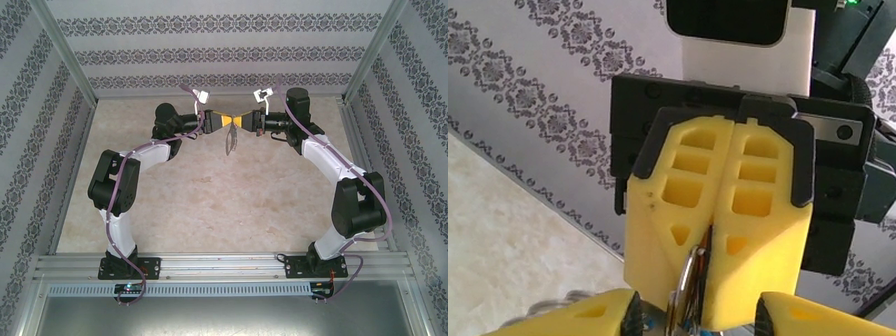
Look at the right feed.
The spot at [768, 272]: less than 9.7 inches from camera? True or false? true
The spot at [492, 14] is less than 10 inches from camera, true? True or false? false
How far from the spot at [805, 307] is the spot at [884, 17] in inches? roughly 7.7 inches
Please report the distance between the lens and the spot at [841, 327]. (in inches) roughly 2.9 inches
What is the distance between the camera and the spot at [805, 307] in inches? roughly 3.2 inches
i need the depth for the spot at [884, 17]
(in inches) roughly 8.7 inches
